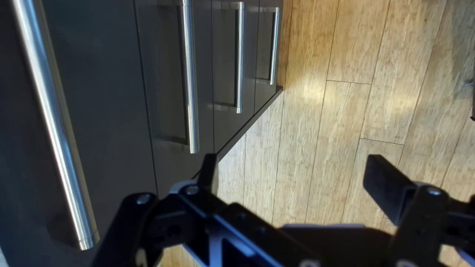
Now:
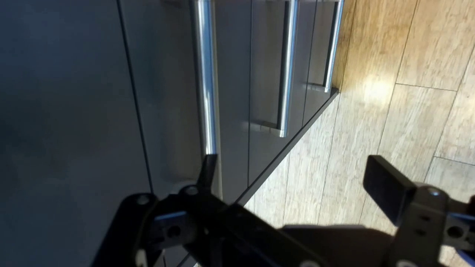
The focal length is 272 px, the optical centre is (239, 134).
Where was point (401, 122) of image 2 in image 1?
[333, 112]
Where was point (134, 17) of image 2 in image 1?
[142, 17]
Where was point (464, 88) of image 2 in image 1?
[375, 82]
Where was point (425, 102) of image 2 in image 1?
[349, 94]
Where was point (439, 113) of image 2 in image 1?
[360, 103]
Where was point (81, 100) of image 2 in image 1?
[114, 68]
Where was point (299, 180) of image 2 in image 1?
[255, 170]
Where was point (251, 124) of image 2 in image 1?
[215, 105]
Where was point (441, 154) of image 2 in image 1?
[364, 136]
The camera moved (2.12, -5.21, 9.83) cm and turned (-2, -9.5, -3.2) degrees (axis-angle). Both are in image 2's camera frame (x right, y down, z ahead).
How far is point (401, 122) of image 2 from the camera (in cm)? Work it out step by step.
Match in image 1: (333, 112)
Lens distortion: small
Corrected for the turn = (333, 112) rotated by (2, 9.5, 3.2) degrees = (389, 107)
Disparity in y = 107 - 122 = -15 px
Pixels from centre = 107 - 134 = -27 px
Depth = (focal length * move down - pixels from centre * move ahead) / disparity = (272 * (-5.21) - (-27) * 9.83) / (-15) = (-1417.12 - (-265.41)) / (-15) = -1151.71 / (-15) = 76.8 cm
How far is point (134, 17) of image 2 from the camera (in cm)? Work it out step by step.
Match in image 1: (142, 17)
Lens distortion: small
Corrected for the turn = (142, 17) rotated by (2, 9.5, 3.2) degrees = (196, 7)
Disparity in x = 196 - 134 = 62 px
Pixels from centre = 196 - 239 = -43 px
Depth = (focal length * move right - pixels from centre * move ahead) / disparity = (272 * 2.12 - (-43) * 9.83) / 62 = (576.64 - (-422.69)) / 62 = 999.33 / 62 = 16.1 cm
